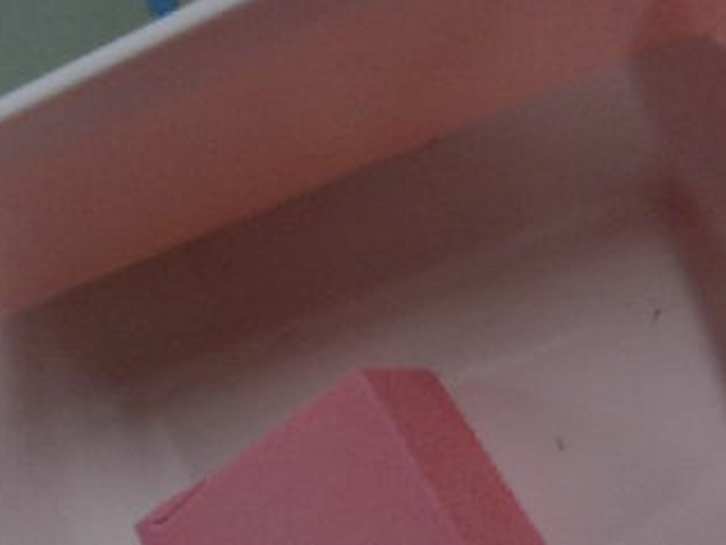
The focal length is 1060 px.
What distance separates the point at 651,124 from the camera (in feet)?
0.857

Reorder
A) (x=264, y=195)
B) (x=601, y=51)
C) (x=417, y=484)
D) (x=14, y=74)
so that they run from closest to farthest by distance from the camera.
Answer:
(x=417, y=484), (x=601, y=51), (x=264, y=195), (x=14, y=74)

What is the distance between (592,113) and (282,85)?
8.5 cm

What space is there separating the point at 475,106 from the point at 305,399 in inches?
3.51

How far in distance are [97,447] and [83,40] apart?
0.122 metres

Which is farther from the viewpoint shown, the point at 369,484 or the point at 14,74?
the point at 14,74

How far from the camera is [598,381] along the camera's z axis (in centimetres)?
26.1

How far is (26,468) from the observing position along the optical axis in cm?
30.9

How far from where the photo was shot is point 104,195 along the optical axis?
252mm

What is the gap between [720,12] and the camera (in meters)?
0.244

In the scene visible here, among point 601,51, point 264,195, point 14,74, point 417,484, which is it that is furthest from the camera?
point 14,74

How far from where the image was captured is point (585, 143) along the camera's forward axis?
26.6cm

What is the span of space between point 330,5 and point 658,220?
10.6 cm

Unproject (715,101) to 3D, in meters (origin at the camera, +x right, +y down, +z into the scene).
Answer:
(0.085, -0.041, 0.257)

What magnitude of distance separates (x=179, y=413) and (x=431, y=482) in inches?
4.17

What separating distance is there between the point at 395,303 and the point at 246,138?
62 mm

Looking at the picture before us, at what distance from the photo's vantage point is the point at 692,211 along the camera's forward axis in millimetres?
257

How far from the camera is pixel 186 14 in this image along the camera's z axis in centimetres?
19.1

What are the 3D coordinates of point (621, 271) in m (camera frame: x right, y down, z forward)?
(0.064, 0.000, 0.261)

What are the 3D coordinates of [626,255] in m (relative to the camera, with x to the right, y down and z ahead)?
(0.065, -0.004, 0.261)

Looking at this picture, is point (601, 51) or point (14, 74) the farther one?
point (14, 74)

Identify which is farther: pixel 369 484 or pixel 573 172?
pixel 573 172

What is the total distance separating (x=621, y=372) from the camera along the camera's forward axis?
0.259m
